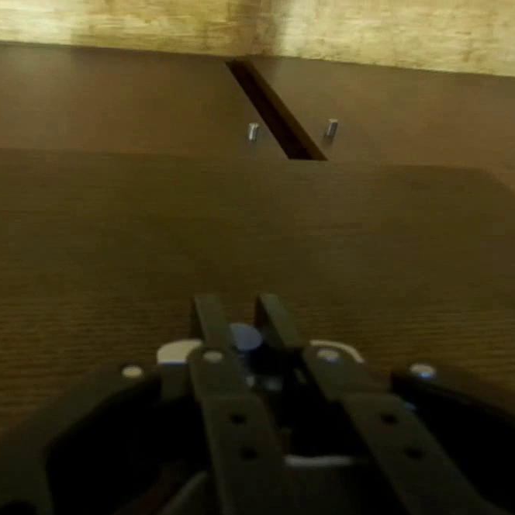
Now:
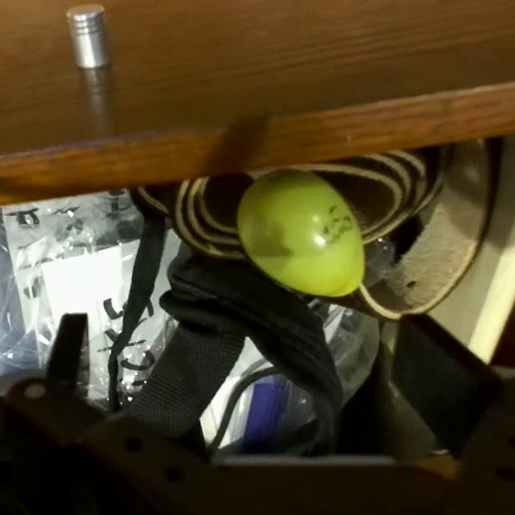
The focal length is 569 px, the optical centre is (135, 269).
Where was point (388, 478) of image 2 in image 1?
on the gripper
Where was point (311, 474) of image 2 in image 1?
on the gripper
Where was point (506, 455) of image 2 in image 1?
on the gripper
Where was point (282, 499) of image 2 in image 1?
on the gripper
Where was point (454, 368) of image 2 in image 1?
on the gripper
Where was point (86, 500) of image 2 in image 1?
on the gripper
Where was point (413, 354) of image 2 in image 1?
on the gripper
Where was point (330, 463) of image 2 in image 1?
on the gripper
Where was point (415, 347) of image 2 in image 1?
on the gripper
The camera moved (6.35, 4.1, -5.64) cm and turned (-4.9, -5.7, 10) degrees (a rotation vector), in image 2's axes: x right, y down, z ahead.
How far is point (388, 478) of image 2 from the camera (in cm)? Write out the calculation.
Same point in image 1: it moves with the camera, so can't triangulate
Depth by eye: about 9.3 cm
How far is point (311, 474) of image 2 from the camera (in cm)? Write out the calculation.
Same point in image 1: it moves with the camera, so can't triangulate
Depth by eye: about 9.4 cm
